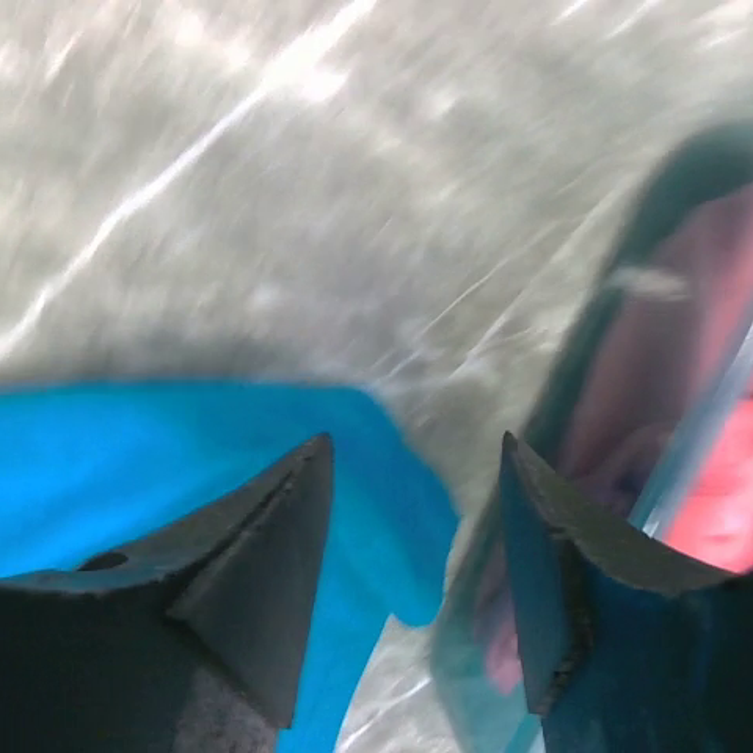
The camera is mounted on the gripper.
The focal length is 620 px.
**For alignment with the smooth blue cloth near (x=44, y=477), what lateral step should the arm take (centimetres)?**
9.7 cm to the left

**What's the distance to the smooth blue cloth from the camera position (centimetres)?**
16.0 cm

